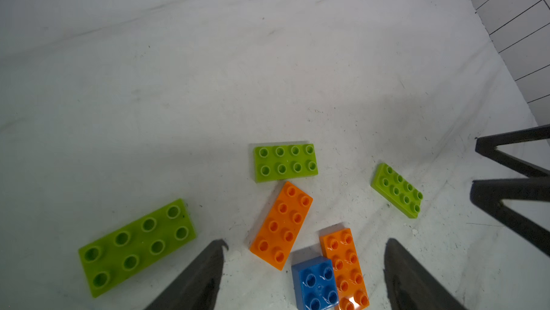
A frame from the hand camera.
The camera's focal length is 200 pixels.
Operator: Printed on a clear overhead transparency and flipped over, which side of the blue brick @ 313,272 would the lime-green brick @ 139,243 show up on, left or right? Answer in JSON.
Robot: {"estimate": "right"}
Operator: Which of the two gets the larger horizontal pixel coordinate, the lime-green brick @ 139,243 or the orange brick @ 276,236? Answer in JSON.
Robot: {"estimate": "the orange brick"}
